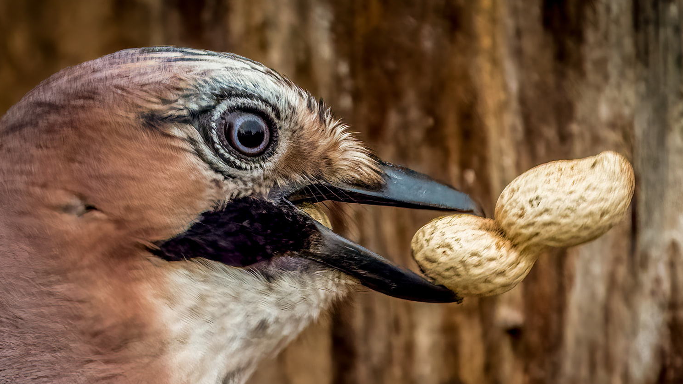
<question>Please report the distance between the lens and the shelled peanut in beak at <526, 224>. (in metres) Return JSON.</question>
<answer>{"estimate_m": 0.112}</answer>
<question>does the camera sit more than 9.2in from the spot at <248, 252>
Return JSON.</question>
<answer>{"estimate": false}</answer>
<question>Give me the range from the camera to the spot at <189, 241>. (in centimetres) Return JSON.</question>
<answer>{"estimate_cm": 10.9}</answer>
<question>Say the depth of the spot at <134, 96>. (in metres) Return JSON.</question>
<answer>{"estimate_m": 0.108}</answer>
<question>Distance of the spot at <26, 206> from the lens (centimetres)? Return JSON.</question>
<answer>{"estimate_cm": 10.4}</answer>
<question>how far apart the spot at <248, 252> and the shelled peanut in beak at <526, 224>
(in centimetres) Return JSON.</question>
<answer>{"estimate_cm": 4.2}</answer>
